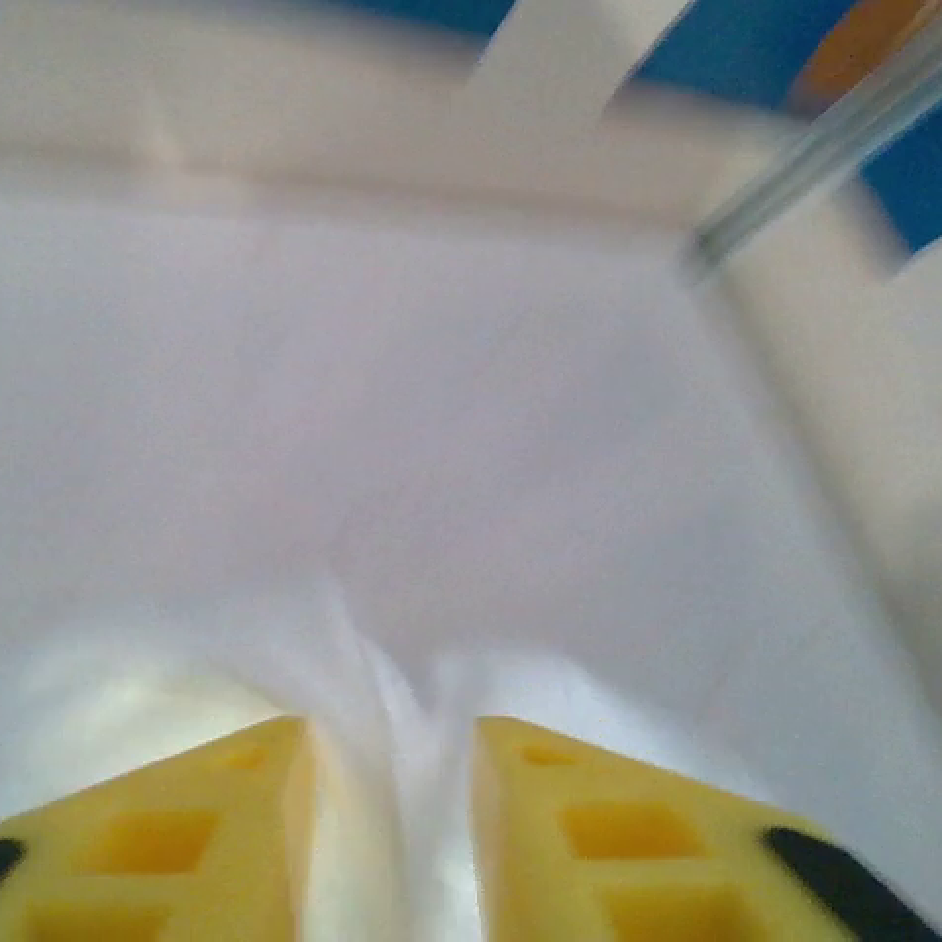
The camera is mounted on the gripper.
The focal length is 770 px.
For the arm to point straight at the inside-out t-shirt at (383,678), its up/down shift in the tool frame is 20.1 cm down.
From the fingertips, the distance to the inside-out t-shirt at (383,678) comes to 31.9 cm.
